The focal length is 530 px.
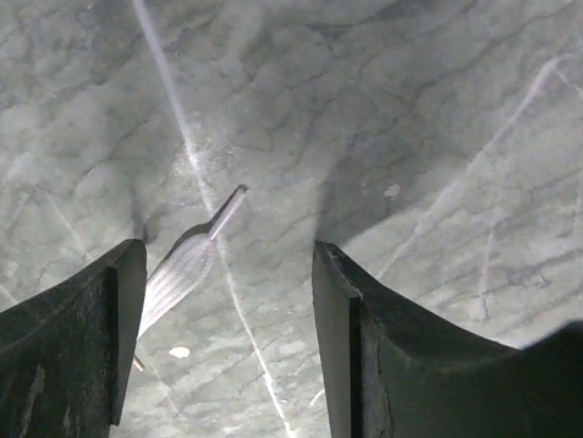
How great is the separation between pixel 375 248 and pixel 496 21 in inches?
2.70

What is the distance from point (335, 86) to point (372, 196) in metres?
0.034

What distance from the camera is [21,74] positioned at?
115 millimetres

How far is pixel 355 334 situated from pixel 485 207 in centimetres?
7.2

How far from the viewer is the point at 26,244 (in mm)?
152

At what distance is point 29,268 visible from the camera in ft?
0.520

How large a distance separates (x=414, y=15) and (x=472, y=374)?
8.4cm

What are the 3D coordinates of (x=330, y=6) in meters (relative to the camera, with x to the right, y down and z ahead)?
(0.008, -0.044, 0.108)

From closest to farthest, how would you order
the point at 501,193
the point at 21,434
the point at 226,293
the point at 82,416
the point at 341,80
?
the point at 21,434 < the point at 82,416 < the point at 341,80 < the point at 501,193 < the point at 226,293

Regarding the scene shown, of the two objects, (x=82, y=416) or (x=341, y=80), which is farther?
(x=341, y=80)

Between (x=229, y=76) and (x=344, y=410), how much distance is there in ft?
0.240

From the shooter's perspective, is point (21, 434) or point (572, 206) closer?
point (21, 434)

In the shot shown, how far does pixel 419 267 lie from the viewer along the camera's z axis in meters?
0.160

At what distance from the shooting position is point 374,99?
123 millimetres

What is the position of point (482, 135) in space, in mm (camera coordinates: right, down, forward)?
(45, -20, 130)

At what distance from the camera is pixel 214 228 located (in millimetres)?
148

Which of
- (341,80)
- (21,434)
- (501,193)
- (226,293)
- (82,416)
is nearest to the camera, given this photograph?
(21,434)

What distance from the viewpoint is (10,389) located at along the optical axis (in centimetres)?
6.5

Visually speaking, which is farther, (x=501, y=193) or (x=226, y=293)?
(x=226, y=293)

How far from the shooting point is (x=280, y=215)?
5.75 inches

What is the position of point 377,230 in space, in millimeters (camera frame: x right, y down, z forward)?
(23, 3, 150)

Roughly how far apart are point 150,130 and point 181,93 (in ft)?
0.043

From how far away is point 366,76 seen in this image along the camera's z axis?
4.66 inches
